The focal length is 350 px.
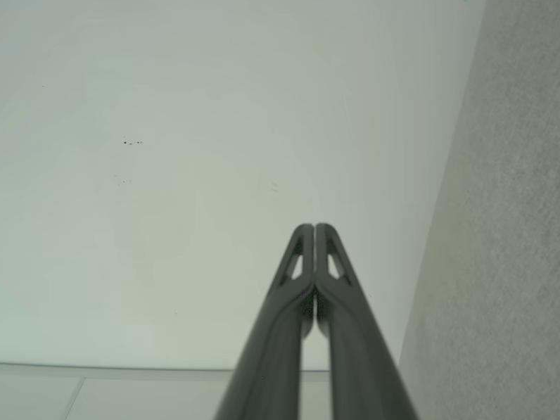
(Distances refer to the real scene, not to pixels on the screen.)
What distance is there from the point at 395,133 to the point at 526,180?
0.927ft

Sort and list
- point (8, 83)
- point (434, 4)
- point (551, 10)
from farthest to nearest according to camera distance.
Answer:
point (8, 83) > point (434, 4) > point (551, 10)

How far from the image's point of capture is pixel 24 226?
0.599m

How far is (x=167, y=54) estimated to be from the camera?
45.4 centimetres

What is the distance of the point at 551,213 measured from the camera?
18.3 cm

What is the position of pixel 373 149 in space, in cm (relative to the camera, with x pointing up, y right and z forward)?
(8.7, 13.4, 48.5)

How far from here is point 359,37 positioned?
423mm

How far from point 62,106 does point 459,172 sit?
0.518 meters

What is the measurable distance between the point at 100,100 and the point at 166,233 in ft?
0.711

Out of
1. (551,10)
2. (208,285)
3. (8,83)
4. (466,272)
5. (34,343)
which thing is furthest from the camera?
(34,343)

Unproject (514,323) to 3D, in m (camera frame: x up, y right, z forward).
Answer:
(-0.078, 0.160, 0.218)

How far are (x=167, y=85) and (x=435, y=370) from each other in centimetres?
48.5

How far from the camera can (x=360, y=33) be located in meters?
0.421

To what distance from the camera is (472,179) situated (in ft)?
0.933

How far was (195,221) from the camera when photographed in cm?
56.0

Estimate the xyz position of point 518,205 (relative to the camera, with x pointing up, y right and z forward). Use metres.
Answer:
(0.003, 0.159, 0.214)

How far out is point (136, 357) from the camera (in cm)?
74.5

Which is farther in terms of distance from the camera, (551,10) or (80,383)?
(80,383)

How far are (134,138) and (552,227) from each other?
500 millimetres

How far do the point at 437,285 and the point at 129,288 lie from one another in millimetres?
527

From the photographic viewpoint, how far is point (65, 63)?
47.4 cm

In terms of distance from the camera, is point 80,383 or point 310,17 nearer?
point 310,17
